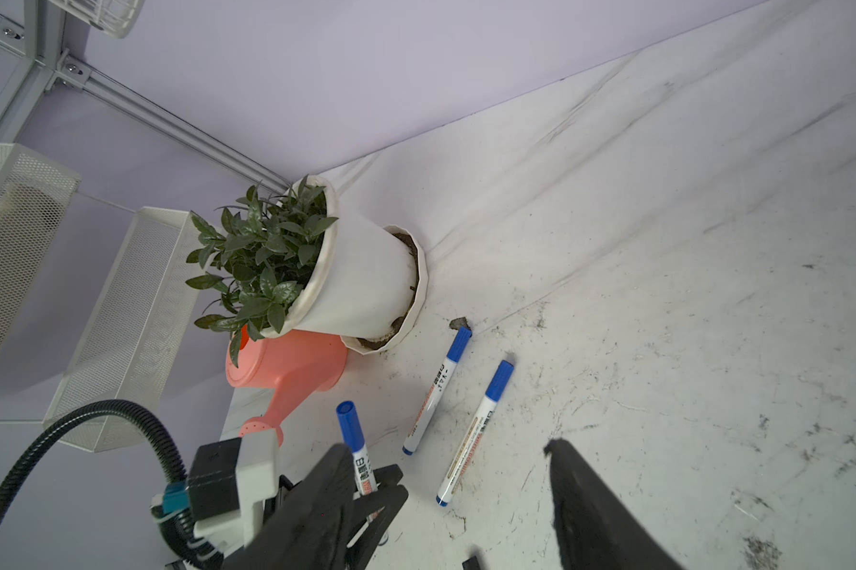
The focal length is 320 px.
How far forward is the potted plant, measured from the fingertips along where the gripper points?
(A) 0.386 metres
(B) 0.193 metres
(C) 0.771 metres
B
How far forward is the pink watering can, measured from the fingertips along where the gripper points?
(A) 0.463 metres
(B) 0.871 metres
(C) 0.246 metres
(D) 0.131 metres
C
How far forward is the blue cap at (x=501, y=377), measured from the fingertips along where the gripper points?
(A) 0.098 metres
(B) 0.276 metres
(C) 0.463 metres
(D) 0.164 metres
D
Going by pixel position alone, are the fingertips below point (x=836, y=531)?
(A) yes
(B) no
B
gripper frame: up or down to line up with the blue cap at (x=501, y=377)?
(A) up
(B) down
B
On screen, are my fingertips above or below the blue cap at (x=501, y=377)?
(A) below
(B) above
A
